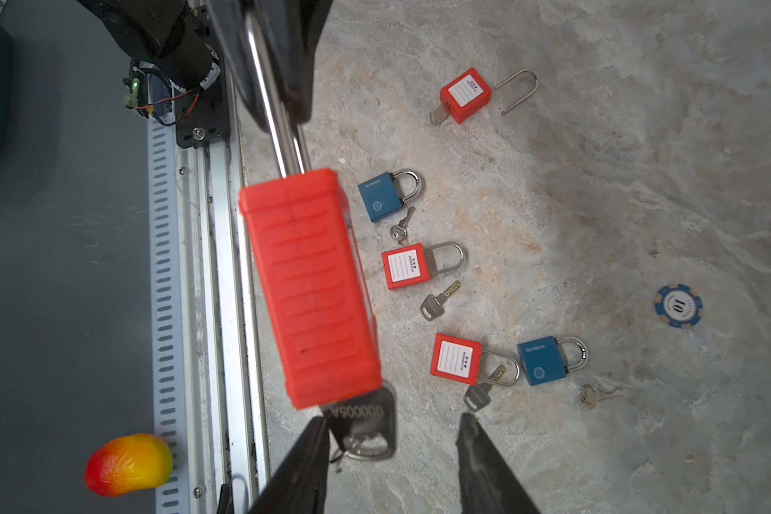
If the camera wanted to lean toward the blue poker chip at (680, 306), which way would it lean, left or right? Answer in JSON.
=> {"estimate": "right"}
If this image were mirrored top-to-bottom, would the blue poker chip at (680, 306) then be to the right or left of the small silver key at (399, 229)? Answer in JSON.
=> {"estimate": "right"}
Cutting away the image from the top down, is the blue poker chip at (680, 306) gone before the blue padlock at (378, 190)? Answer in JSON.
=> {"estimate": "no"}
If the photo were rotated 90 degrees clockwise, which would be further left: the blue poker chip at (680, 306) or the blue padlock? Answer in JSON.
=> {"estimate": "the blue poker chip"}
